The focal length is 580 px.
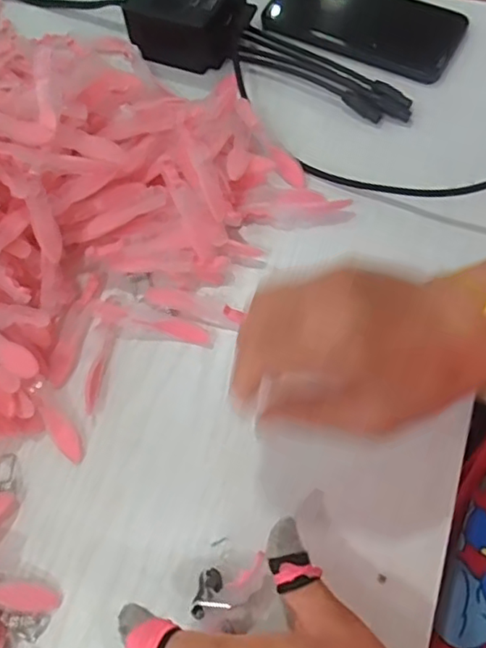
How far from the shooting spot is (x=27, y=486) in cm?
34.8

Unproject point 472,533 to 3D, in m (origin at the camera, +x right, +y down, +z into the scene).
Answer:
(0.143, 0.130, 0.366)

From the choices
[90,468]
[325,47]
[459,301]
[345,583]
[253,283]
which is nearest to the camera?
[459,301]

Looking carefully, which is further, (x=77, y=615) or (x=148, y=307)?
(x=148, y=307)

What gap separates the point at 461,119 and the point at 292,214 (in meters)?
0.160

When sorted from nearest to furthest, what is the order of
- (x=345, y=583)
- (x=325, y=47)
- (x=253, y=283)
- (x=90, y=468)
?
(x=345, y=583)
(x=90, y=468)
(x=253, y=283)
(x=325, y=47)

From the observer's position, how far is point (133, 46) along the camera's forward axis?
1.533ft

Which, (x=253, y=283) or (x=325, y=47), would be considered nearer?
(x=253, y=283)

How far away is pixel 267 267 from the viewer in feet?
1.286

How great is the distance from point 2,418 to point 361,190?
0.277 metres

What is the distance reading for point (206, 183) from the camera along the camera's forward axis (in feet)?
1.254

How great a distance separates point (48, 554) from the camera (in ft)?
1.090

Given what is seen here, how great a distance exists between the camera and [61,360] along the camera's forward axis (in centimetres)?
36.9

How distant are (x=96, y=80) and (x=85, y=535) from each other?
1.030 ft

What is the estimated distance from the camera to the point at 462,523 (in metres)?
0.370

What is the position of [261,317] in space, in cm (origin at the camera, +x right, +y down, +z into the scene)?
(0.8, -0.3, 26.8)

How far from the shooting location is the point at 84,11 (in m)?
0.499

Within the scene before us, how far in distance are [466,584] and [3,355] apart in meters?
0.309

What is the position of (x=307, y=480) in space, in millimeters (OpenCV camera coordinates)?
(37, 89, 335)

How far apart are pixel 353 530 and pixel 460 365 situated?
4.61 inches

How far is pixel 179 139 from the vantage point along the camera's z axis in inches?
15.18

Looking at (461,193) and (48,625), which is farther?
(461,193)

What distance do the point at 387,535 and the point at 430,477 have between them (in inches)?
1.66
